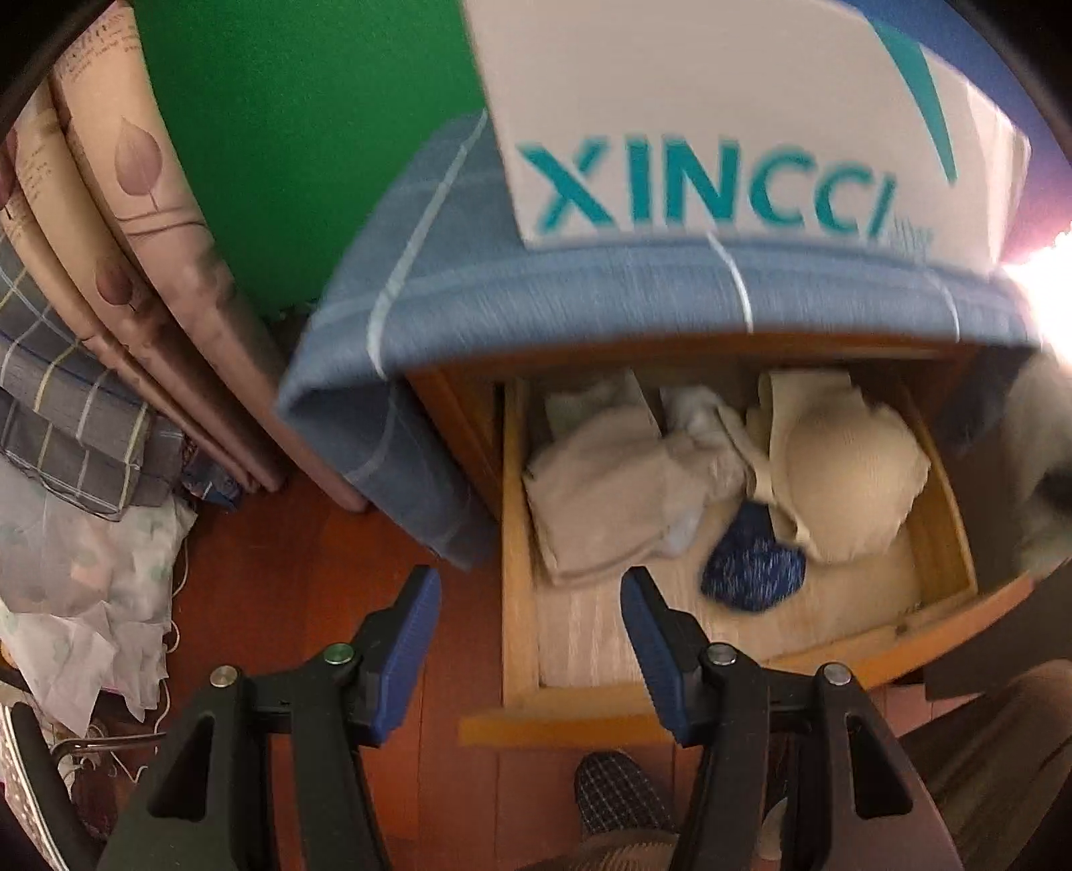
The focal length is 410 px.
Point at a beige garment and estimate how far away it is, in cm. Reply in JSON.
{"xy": [608, 491], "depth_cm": 25.5}
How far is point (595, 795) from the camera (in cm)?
34.8
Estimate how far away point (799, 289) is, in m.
0.113
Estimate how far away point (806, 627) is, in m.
0.239
